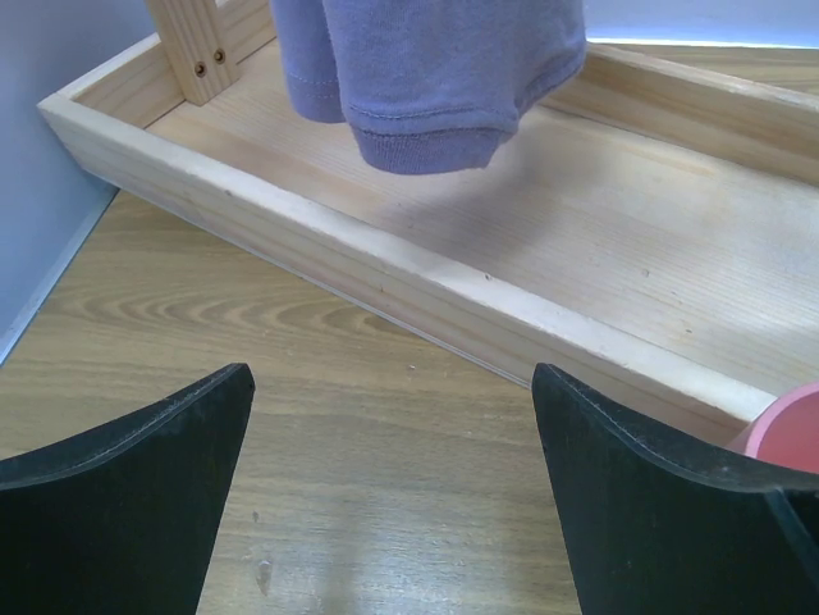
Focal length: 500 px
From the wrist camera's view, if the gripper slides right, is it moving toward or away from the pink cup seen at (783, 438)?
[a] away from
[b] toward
[b]
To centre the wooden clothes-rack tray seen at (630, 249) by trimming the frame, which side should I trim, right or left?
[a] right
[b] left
[b]
